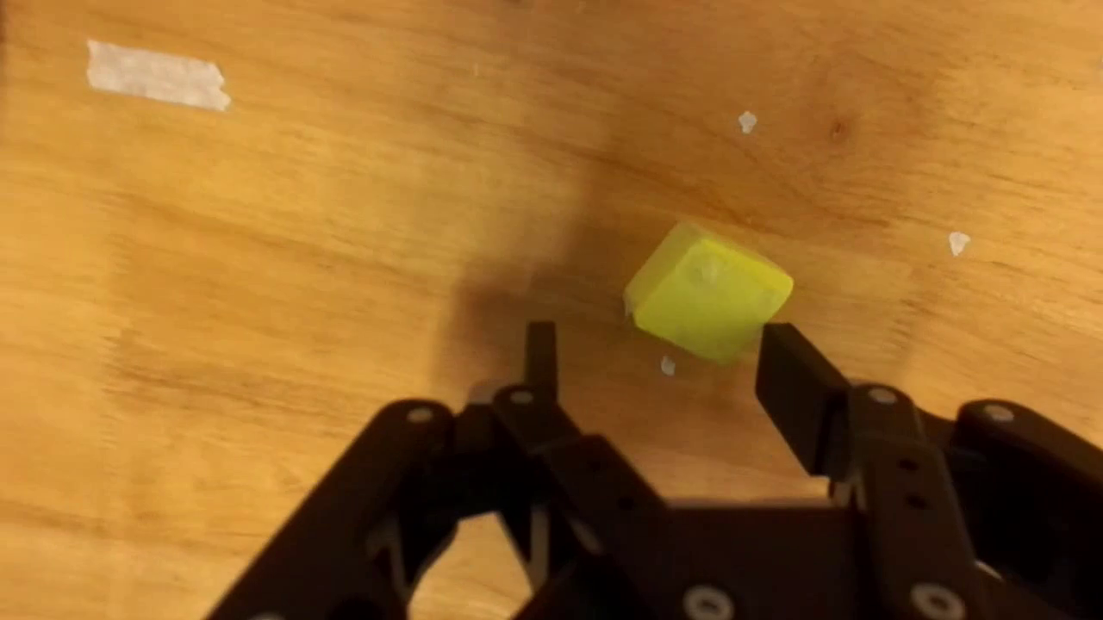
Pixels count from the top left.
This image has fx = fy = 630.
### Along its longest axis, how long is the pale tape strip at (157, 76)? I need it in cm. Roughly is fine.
4 cm.

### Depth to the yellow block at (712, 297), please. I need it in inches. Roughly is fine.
7 in.

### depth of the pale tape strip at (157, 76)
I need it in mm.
188 mm.

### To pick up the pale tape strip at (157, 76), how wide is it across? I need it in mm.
14 mm.

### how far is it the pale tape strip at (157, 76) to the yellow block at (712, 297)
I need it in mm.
175 mm.

